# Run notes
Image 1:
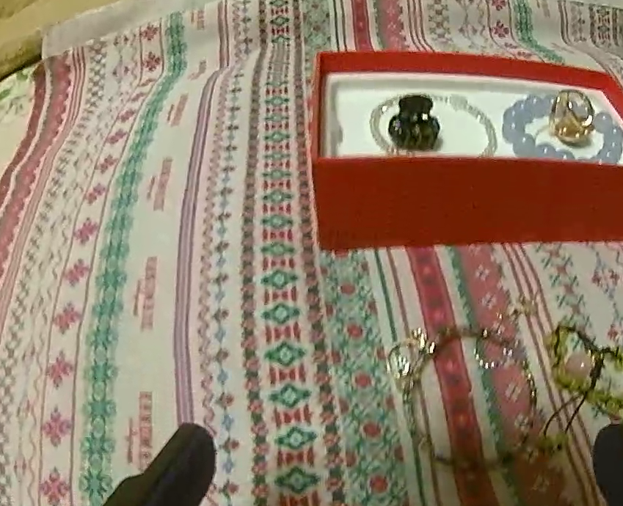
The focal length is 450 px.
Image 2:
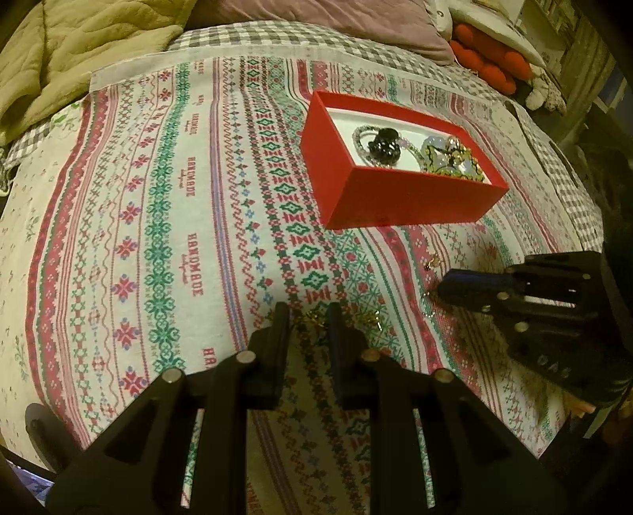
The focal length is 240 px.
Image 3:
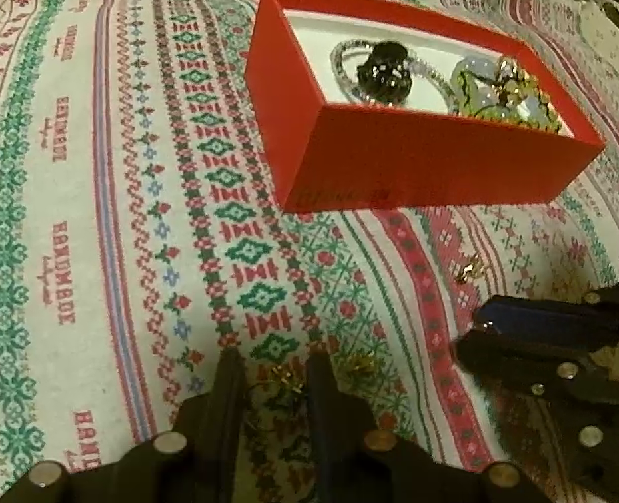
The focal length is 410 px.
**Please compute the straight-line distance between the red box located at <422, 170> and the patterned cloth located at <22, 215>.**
Roughly 160mm.

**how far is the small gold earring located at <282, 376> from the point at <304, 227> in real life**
Roughly 61mm.

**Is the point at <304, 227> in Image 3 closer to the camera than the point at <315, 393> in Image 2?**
No.

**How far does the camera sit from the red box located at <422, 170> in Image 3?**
Roughly 161mm.

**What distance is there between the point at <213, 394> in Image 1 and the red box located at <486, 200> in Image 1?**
Roughly 144mm.

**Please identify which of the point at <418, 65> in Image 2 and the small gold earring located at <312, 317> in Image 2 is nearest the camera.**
The small gold earring located at <312, 317> in Image 2.

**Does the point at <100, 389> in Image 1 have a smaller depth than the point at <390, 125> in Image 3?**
No.

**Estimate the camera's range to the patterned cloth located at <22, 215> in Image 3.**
Roughly 130mm.

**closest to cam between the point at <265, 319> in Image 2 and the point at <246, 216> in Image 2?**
The point at <265, 319> in Image 2.

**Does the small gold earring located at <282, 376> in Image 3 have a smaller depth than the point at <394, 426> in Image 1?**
Yes.

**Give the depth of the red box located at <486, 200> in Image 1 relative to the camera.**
Roughly 188mm.

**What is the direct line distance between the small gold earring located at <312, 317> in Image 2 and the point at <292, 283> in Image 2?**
Roughly 23mm.

